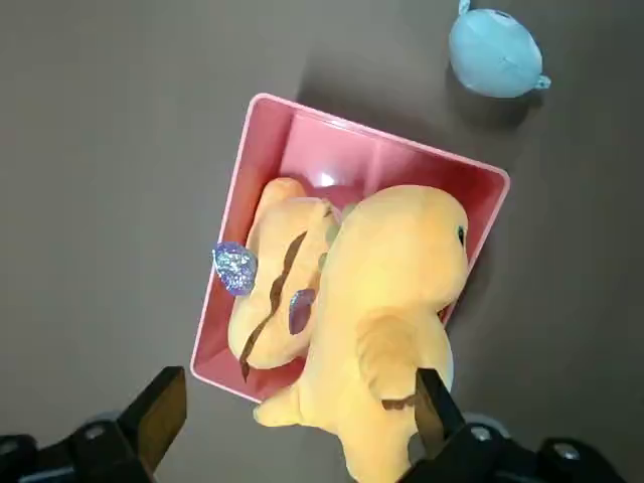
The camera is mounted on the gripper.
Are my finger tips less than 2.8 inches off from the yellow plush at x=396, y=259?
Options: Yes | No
No
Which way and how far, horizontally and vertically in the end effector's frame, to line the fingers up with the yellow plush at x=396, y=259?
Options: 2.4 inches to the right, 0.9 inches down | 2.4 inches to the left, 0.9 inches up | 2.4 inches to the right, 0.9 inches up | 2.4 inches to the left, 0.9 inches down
2.4 inches to the right, 0.9 inches up
